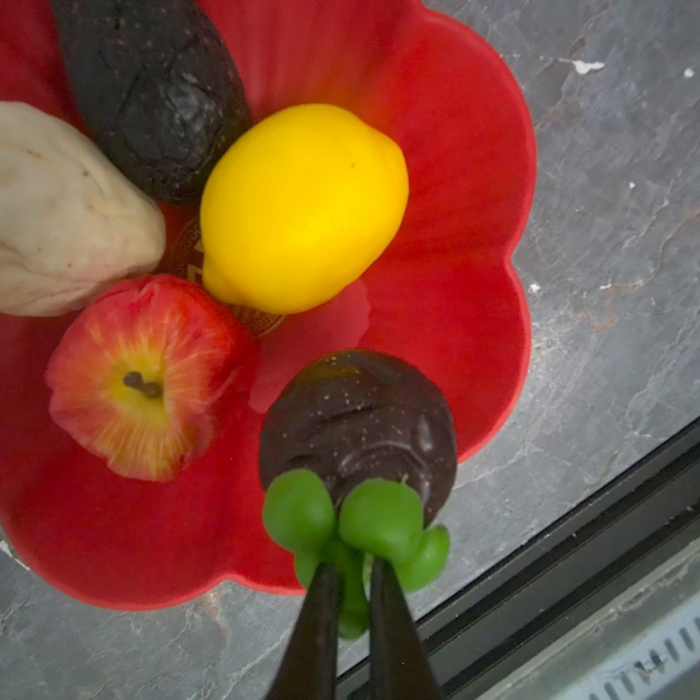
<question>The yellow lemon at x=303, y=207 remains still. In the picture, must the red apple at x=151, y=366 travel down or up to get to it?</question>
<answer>Up</answer>
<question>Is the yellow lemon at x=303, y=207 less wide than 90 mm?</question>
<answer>Yes</answer>
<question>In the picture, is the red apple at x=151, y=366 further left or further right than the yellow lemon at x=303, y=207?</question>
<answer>Left</answer>
